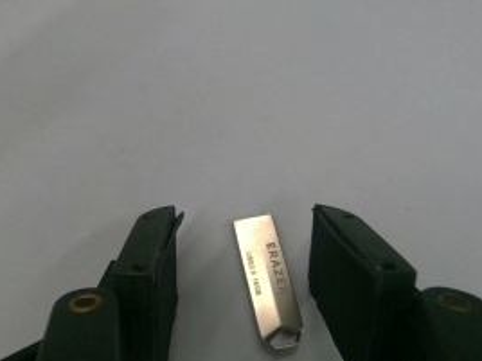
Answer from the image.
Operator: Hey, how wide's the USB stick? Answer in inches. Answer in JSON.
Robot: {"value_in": 0.5}
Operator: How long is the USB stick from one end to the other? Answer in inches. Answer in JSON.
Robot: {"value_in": 1.5}
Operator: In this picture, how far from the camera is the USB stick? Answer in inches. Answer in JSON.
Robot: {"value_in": 4.4}
